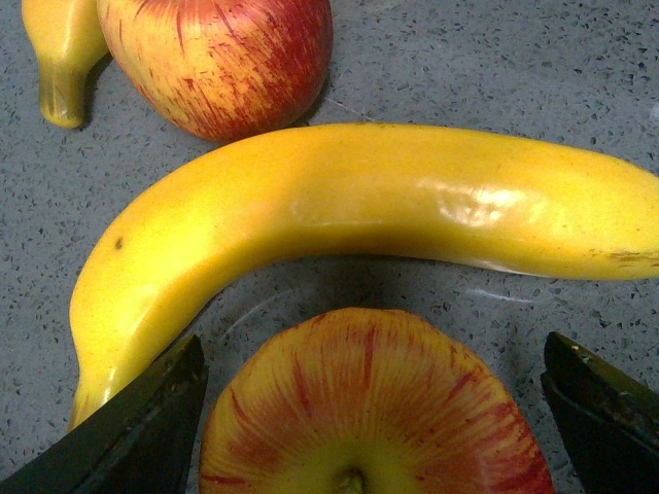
**To focus on the long yellow banana instead of the apple, should a photographer set the lens nearer or farther?**
Farther

**Advising a photographer using on-camera flash on two matching objects: which risks being underexposed, the long yellow banana or the apple?**
The long yellow banana

